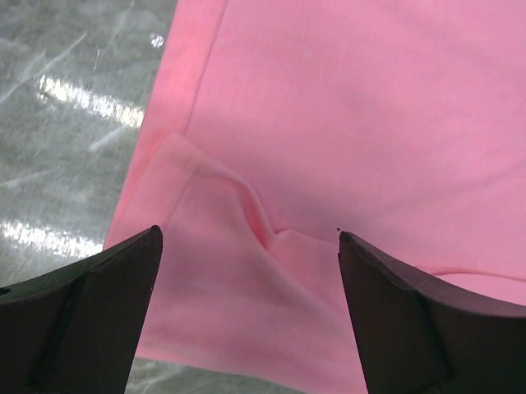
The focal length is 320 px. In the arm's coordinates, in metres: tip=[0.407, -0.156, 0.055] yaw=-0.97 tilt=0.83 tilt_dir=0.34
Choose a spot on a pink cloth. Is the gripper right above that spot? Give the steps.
Pink cloth: pixel (306, 118)
Going straight down, the gripper lands at: (233, 223)
Error right in the picture ≈ 0.044 m
Error up in the picture ≈ 0.062 m
Picture right, in the arm's axes = (cos(yaw), sin(yaw)) = (cos(-0.97), sin(-0.97)) = (0.565, -0.825)
Picture up, in the arm's axes = (-sin(yaw), cos(yaw)) = (0.825, 0.565)
Move = error right × picture right + error up × picture up = 0.044 × (0.565, -0.825) + 0.062 × (0.825, 0.565) = (0.076, -0.001) m
Goal = tip + move = (0.407, -0.156) + (0.076, -0.001) = (0.483, -0.157) m
Length of the move = √(0.076² + (-0.001)²) = 0.076 m
Lined up (within 0.02 m)? 0.076 ≥ 0.02, so no
